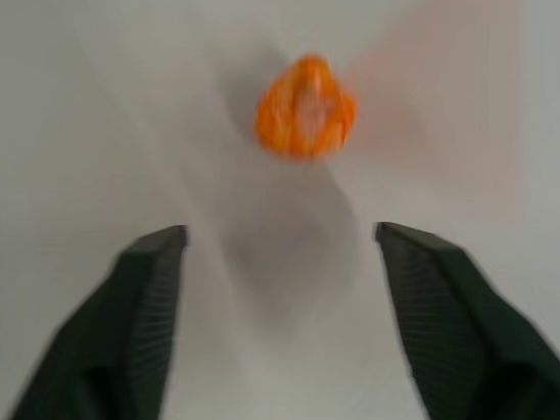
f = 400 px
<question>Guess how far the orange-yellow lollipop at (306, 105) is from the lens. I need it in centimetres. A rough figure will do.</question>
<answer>Looks like 11cm.</answer>
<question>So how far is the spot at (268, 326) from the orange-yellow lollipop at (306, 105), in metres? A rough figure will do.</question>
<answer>Around 0.06m.</answer>
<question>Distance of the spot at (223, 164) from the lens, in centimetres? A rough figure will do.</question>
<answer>About 12cm from the camera.</answer>
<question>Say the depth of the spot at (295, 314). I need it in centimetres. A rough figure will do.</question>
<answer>It's about 11cm away.</answer>
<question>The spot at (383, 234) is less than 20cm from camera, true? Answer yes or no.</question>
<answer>yes</answer>
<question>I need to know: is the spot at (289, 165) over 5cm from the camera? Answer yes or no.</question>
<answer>yes</answer>
